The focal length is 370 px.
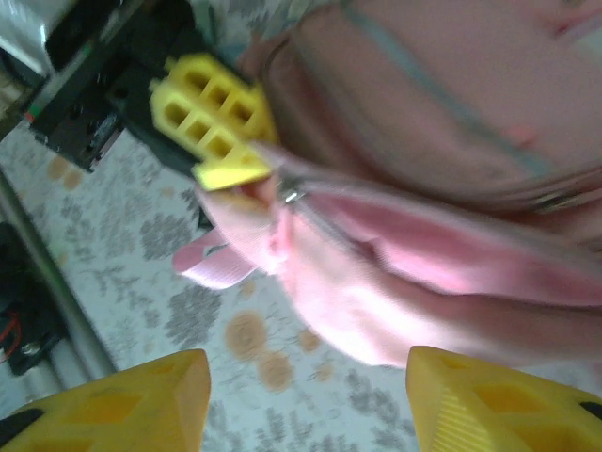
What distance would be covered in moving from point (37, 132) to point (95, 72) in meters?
0.033

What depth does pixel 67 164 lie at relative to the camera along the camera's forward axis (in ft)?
1.554

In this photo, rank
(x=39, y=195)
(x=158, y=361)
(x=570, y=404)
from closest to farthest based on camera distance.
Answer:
(x=570, y=404) → (x=158, y=361) → (x=39, y=195)

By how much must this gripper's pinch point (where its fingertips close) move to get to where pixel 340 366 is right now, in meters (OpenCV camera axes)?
(0.028, 0.074, 0.192)

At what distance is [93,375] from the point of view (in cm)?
35.6

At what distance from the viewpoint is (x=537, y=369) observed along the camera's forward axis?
0.798ft

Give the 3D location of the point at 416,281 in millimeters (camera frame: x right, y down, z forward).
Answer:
(47, 23, 154)

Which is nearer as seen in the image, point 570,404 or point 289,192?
point 570,404

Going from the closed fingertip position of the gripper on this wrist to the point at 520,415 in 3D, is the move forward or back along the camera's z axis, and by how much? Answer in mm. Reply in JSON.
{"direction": "back", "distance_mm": 34}

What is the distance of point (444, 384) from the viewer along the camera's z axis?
7.1cm

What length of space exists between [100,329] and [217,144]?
29.7 centimetres

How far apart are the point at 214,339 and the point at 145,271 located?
112 millimetres

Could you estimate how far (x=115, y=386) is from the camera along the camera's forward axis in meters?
0.072

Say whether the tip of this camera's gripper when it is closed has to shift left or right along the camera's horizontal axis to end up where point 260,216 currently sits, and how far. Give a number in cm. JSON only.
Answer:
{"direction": "left", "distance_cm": 2.2}

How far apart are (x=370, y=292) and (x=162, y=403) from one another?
99 millimetres

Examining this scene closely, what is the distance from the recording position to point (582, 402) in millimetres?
63

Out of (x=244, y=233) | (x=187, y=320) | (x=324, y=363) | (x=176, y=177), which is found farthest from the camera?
(x=176, y=177)

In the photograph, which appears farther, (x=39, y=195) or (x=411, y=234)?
(x=39, y=195)

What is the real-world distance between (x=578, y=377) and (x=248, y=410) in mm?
238

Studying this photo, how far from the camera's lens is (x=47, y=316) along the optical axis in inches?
15.18

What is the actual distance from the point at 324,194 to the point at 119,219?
1.116 ft

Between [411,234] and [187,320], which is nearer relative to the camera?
[411,234]

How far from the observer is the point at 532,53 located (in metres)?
0.236

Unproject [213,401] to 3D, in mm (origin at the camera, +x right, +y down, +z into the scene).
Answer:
(-77, 149, 309)

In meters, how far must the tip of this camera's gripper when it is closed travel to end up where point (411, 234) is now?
0.077

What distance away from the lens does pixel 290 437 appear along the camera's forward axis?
28.0cm

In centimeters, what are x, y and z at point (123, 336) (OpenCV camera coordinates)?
(-17.7, 10.9, 35.9)
